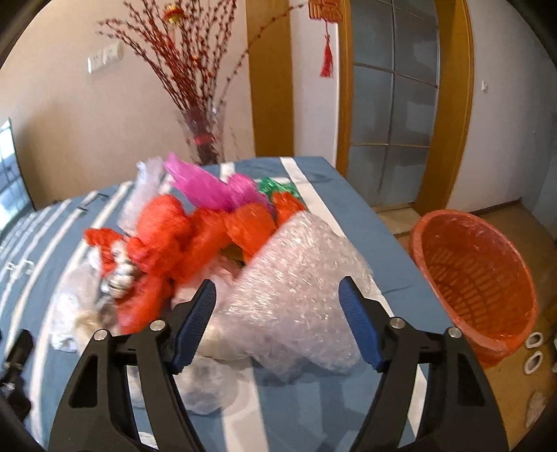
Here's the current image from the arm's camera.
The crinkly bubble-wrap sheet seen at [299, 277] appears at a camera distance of 0.14 metres.
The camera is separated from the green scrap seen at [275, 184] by 0.33 metres.
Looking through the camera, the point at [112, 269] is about 0.17 metres away.
